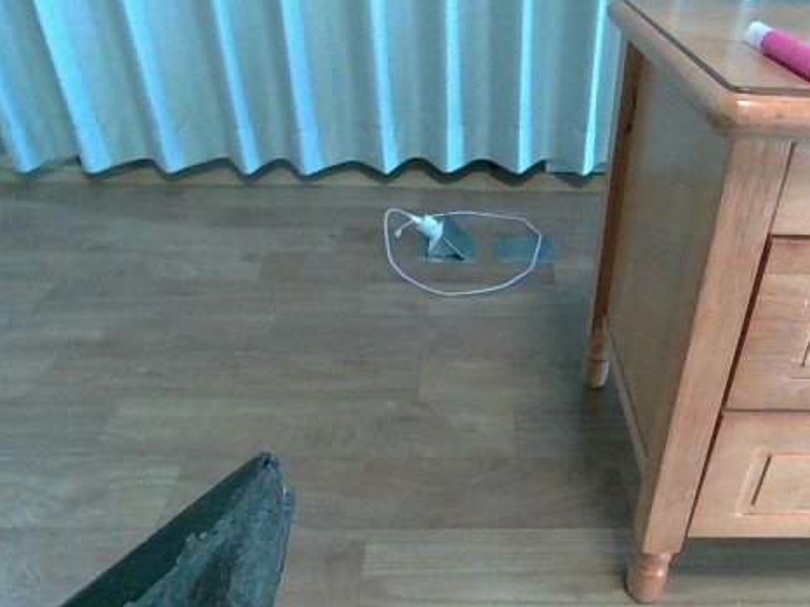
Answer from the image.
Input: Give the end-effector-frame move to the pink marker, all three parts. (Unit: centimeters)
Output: right by 17.9cm, up by 0.6cm and forward by 37.9cm
